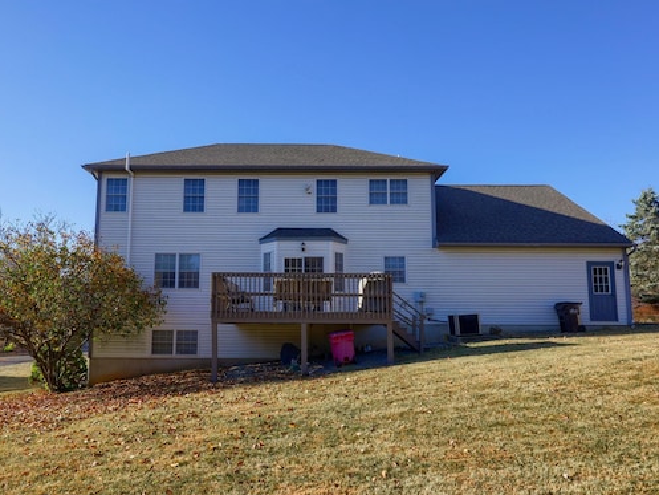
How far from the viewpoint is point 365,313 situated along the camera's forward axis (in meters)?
11.7

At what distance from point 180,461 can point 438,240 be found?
11470 millimetres

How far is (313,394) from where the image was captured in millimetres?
8130

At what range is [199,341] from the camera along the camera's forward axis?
14.3m

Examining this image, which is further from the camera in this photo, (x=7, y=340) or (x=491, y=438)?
(x=7, y=340)

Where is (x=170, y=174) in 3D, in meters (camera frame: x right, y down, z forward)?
(-5.29, -2.42, 14.82)

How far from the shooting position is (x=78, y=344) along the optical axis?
12.7 meters

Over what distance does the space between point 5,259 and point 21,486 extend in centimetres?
857

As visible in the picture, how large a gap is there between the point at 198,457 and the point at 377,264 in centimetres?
1038

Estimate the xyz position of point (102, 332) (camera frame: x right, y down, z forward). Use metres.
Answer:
(-6.50, 2.43, 12.66)

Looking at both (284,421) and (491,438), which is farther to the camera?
(284,421)

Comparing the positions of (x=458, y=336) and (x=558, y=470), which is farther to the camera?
(x=458, y=336)

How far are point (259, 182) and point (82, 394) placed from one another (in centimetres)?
806

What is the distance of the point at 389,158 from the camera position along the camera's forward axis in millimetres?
15867

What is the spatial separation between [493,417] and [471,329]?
8988 millimetres

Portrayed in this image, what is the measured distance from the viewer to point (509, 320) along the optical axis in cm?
1498

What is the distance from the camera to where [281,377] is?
10884 millimetres

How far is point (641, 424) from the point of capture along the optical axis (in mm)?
5292

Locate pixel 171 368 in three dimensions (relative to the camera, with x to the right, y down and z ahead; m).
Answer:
(-5.01, 3.82, 14.12)

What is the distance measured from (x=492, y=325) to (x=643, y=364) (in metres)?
7.07

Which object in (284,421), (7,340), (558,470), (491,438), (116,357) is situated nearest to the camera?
(558,470)

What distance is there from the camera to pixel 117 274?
40.1 ft

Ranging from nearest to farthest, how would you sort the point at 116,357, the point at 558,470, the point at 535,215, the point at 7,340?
the point at 558,470
the point at 7,340
the point at 116,357
the point at 535,215
